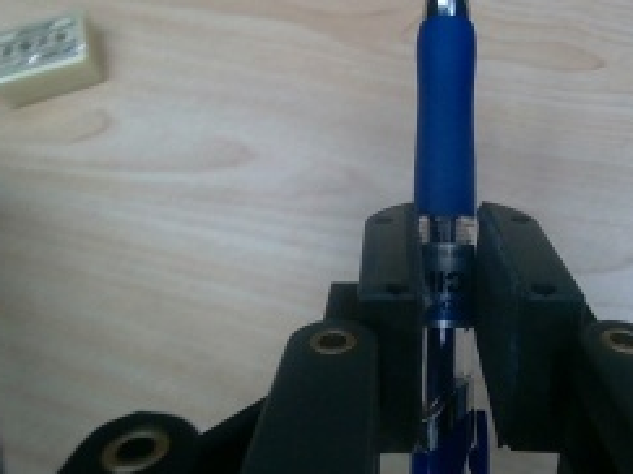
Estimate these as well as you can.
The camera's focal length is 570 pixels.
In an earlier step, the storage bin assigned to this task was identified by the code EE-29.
In this picture, how far from the camera is the small pale eraser at x=40, y=50? A rough figure will do. Spell it out.
=> one hundred ninety millimetres
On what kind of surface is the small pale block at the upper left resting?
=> The small pale block is resting on a light surface with a wood-grain pattern.
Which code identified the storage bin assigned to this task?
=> EE-29
Is the surface at x=392, y=167 located more distant from the camera compared to the surface at x=363, y=410? True or false?
=> true
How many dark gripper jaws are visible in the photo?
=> Two dark gripper jaws are visible.
The blue pen at x=446, y=100 is how far from the small pale eraser at x=40, y=50? A rough figure will do. Spell it out.
=> one hundred forty-four millimetres
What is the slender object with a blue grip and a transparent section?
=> It is a pen.
From where this photo was taken, how far away is the blue pen at x=446, y=100? A rough figure will do. Spell it out.
=> one hundred four millimetres
